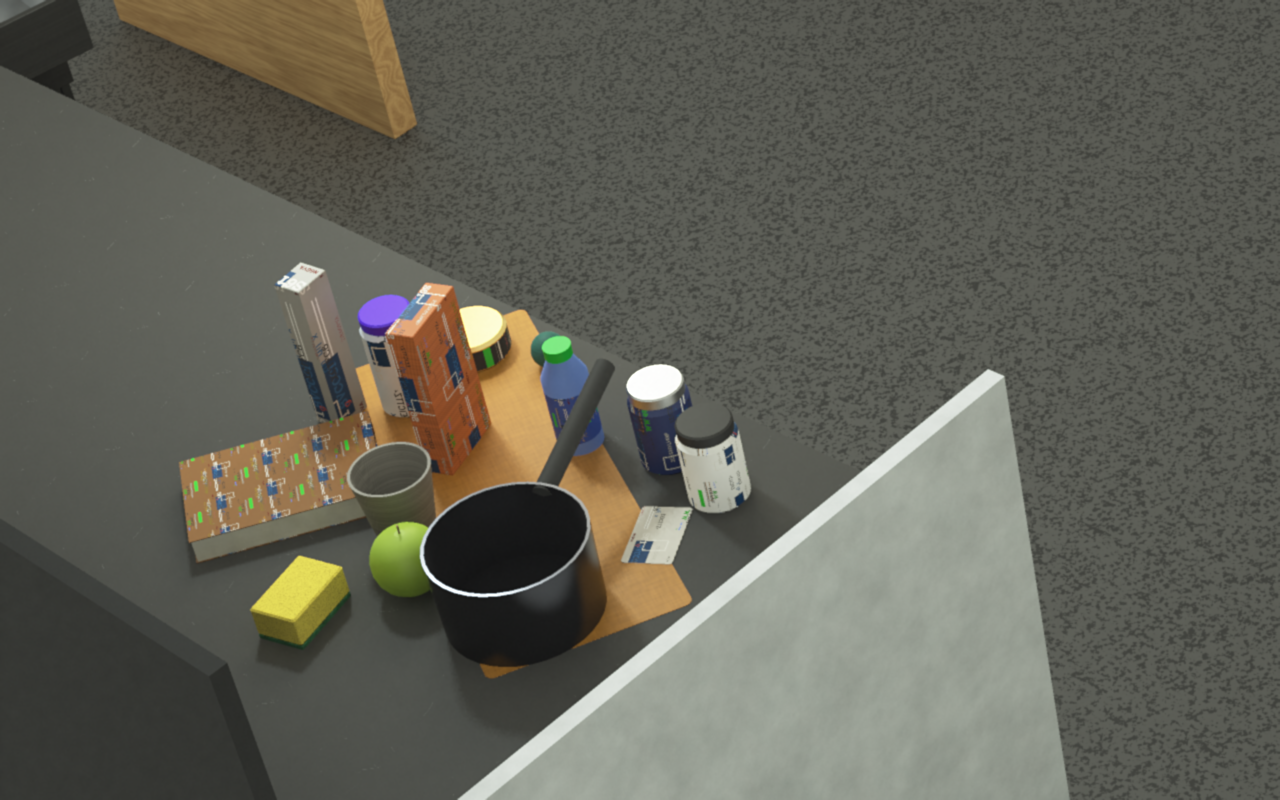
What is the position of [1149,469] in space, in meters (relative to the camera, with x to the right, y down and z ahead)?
(0.660, 0.090, 4.148)

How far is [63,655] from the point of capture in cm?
293.1

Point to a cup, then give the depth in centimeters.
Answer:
(394, 485), 331.6 centimeters

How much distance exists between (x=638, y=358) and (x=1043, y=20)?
0.97 meters

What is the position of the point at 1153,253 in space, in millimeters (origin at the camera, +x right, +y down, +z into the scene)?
(724, -206, 4515)

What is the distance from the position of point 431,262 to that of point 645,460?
1599 millimetres

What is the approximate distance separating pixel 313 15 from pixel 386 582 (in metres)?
2.09

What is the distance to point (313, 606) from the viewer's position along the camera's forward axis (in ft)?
10.49

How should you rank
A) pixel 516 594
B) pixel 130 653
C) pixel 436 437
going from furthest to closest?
pixel 436 437, pixel 516 594, pixel 130 653

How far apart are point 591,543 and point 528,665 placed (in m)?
0.13

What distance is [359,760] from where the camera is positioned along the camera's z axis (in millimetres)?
3054

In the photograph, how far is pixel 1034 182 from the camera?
4.71 m

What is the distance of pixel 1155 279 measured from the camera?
4466 millimetres

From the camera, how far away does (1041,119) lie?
4.83m

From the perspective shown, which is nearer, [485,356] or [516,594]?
[516,594]

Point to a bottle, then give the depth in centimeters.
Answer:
[566, 391], 331.0 centimeters

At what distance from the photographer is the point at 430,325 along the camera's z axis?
10.802ft

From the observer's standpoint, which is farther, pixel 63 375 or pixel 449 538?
pixel 63 375

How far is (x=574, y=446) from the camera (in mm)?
3215
